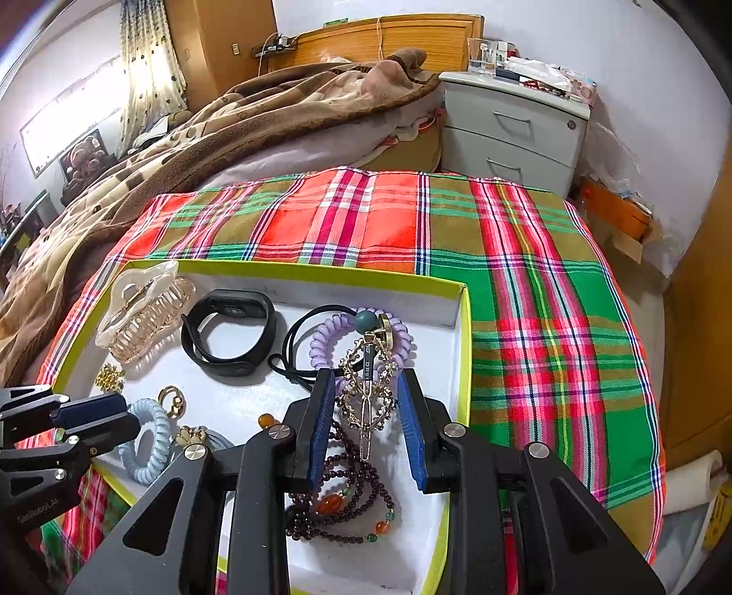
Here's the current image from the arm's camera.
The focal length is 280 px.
### the depth at the surface at [319, 389]?
10.2 cm

### Measure the straight-line distance from the surface at [153, 415] to the surface at [381, 169].
67.2 cm

### What distance separates the surface at [181, 100] from the surface at [371, 347]?
266.7 cm

### Can you tell how far the surface at [438, 469] is from the camera?
6.8 cm

